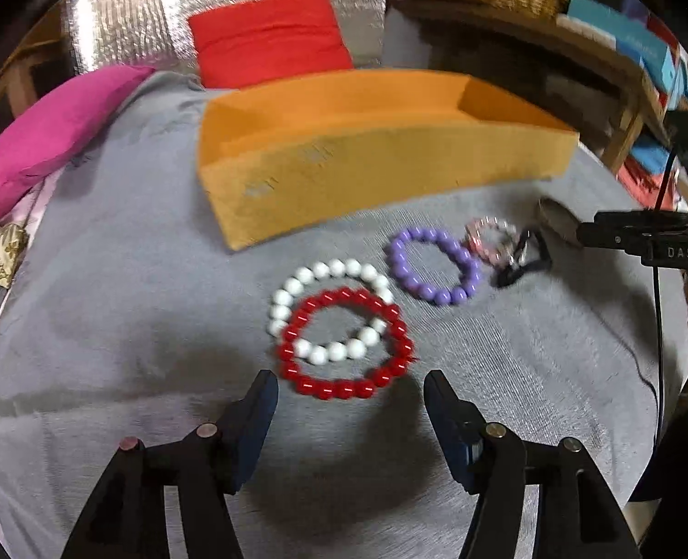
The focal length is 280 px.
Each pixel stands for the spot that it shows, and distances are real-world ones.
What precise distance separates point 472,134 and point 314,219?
5.01 inches

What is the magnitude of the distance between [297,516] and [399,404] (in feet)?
0.232

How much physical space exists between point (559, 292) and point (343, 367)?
15.5 cm

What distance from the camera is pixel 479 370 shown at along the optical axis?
127mm

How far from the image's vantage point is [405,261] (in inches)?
6.42

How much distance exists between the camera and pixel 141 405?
0.113m

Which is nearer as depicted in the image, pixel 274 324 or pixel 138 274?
pixel 274 324

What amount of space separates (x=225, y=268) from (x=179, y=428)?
0.335ft

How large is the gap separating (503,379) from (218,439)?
0.434ft

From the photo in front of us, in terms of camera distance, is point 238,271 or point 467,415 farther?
point 238,271

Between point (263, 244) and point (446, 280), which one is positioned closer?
point (446, 280)

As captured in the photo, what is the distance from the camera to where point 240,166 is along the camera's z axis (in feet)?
0.431

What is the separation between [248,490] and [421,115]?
0.413m

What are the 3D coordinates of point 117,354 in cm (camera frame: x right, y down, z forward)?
(-14.5, 4.4, 13.1)

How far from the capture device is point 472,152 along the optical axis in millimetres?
179

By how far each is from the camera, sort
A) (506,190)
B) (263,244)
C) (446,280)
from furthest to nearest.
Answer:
(506,190) > (263,244) > (446,280)

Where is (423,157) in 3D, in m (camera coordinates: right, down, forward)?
(0.052, -0.083, 0.170)

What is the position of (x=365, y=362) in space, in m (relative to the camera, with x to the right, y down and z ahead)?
(0.010, 0.040, 0.132)

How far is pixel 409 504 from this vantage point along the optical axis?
0.296 feet

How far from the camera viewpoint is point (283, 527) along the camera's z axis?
0.275 feet

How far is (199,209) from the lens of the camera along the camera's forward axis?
0.692 ft

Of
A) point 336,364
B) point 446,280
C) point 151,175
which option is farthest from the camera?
point 151,175

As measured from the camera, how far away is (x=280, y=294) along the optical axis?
153 mm
